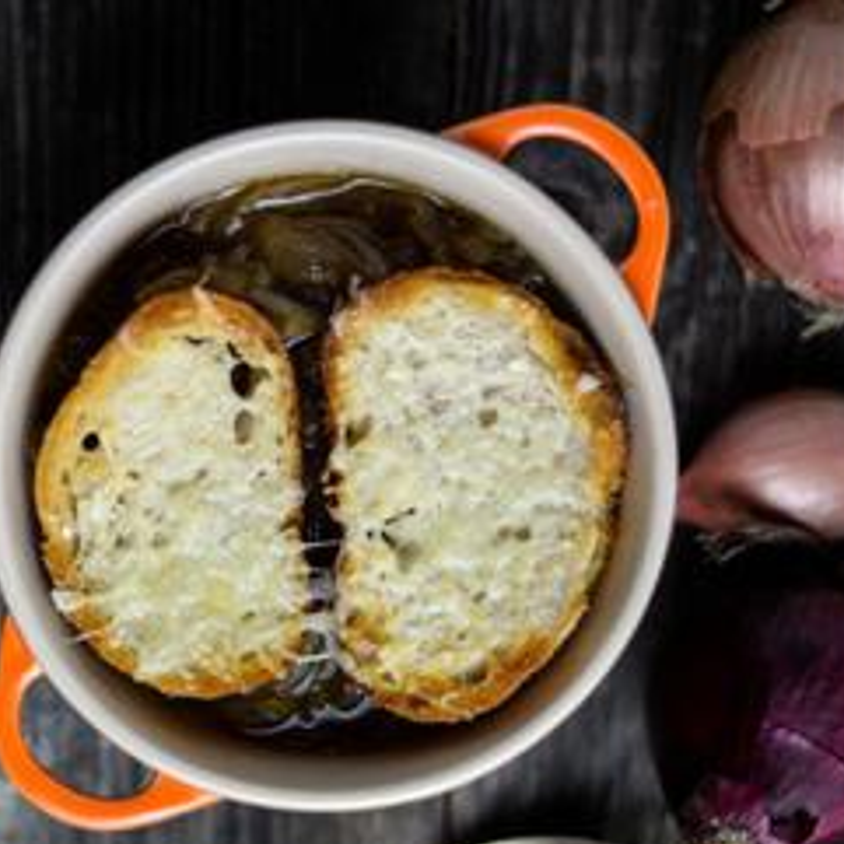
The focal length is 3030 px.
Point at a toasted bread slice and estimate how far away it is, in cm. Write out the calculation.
Location: (464, 488)
Edges: (457, 719), (471, 274)
Size in the image = sqrt((471 - 457)**2 + (719 - 274)**2) = 445 px
True size ~ 8.7 cm
Depth = focal length * true size / size in the image = 3030 * 8.7 / 445 = 59.2 cm
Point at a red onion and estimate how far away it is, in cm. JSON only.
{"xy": [796, 733], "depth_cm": 60.8}
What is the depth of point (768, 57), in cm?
61.0
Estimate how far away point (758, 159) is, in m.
0.609
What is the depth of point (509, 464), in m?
0.593
